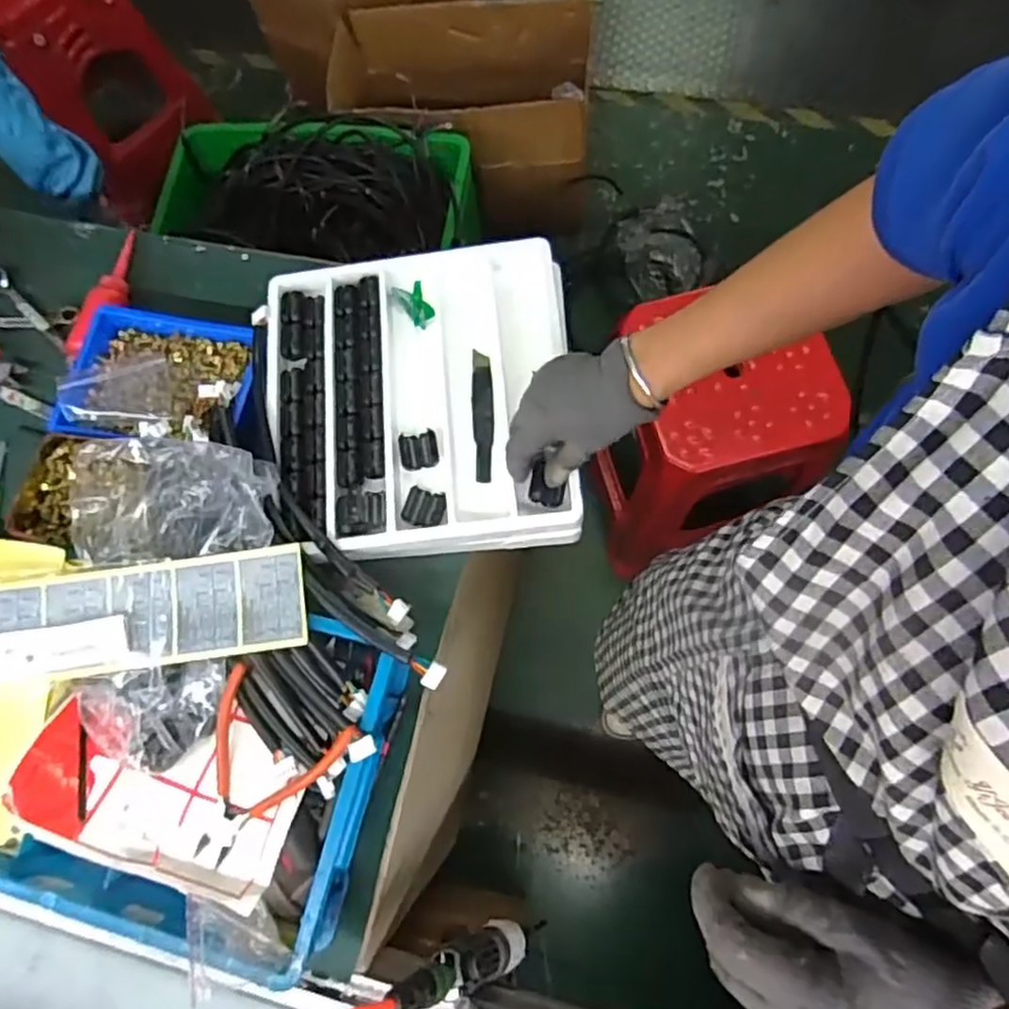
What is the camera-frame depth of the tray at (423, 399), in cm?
65.7
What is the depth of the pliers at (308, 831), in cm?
54.2
